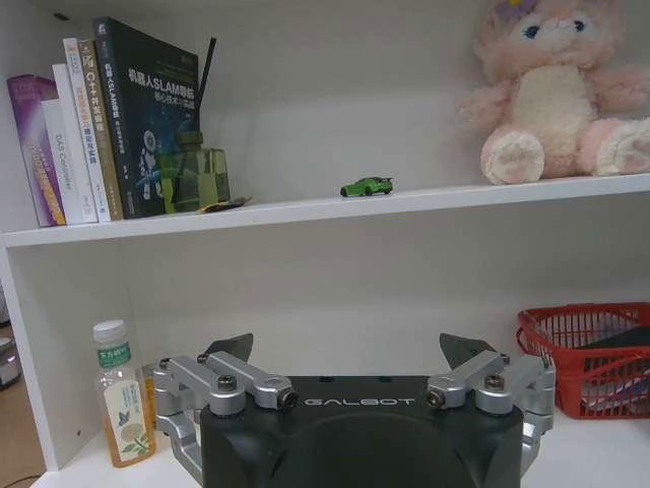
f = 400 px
How far from the camera would you say pixel (442, 285) is?
70.9 centimetres
Could you estimate how far pixel (582, 167) is from the camera?
50.3 centimetres
From the camera's point of view, is pixel (498, 250) or pixel (111, 399) farther away?
pixel (498, 250)
Can you tell if the green toy car at (366, 185) is more than 100 centimetres away from the camera?
nope
If you stretched a string from the green toy car at (366, 185) straight to pixel (284, 140), how long would it be?
22.5 centimetres
